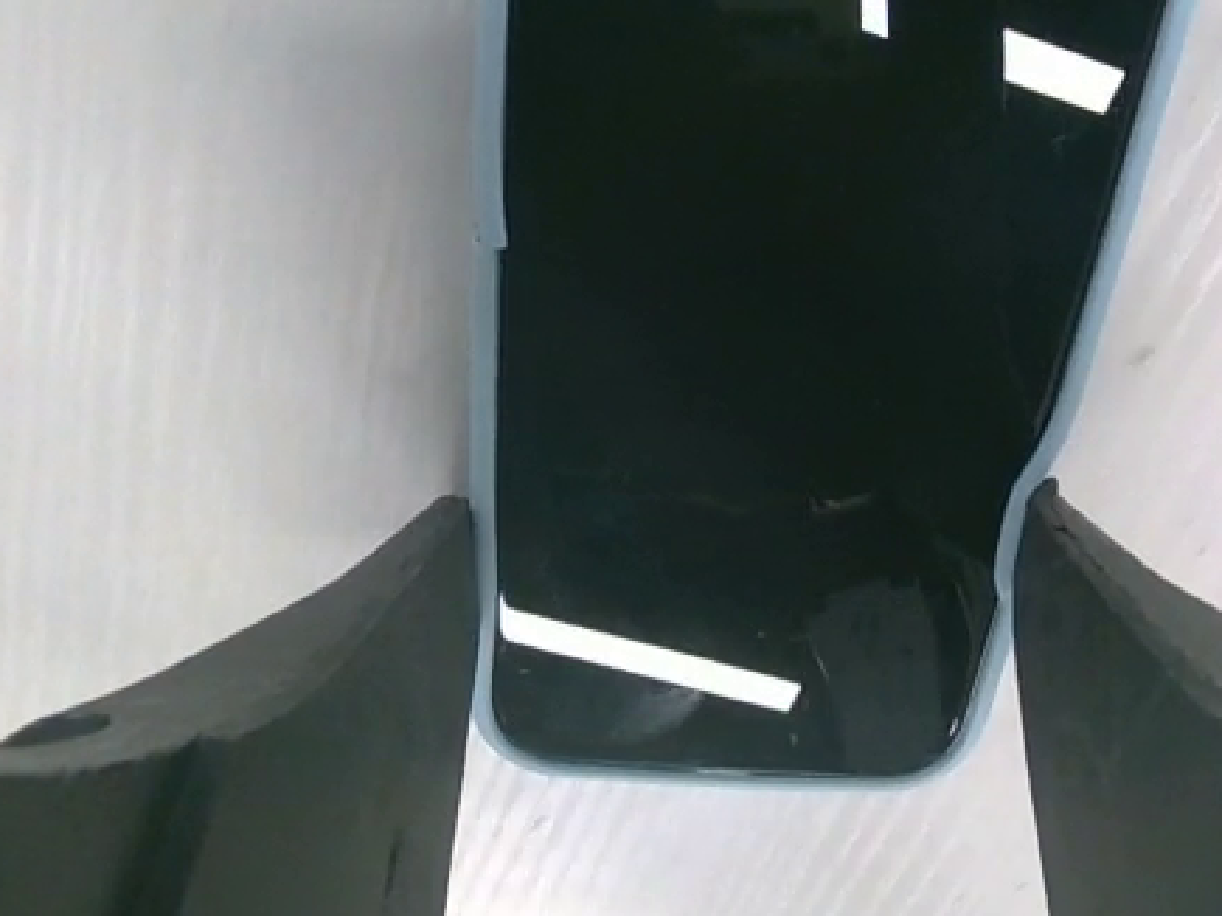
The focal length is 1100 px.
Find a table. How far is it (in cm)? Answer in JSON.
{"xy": [144, 125], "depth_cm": 12.6}
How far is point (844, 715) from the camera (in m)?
0.159
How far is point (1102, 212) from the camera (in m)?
0.130
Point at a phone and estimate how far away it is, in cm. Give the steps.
Position in the image: (762, 181)
Opposite edges: (478, 227), (1121, 246)
Apparent size = √((1121 − 478)² + (246 − 227)²) = 643 px
Physical size ≈ 7.7 cm
Depth = focal length × physical size / apparent size = 1100 × 7.7 / 643 = 13.2 cm
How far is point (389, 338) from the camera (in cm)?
13.9
